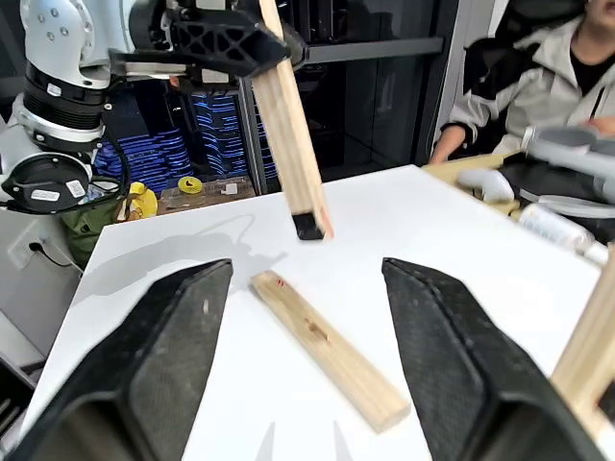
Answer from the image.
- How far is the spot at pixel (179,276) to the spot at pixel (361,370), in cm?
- 24.8cm
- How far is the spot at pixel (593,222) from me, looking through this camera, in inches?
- 17.9in
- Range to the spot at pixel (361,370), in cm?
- 28.1cm
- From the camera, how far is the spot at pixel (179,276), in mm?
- 77mm
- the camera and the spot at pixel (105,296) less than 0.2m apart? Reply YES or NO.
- NO
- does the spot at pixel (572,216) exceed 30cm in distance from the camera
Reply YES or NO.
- YES
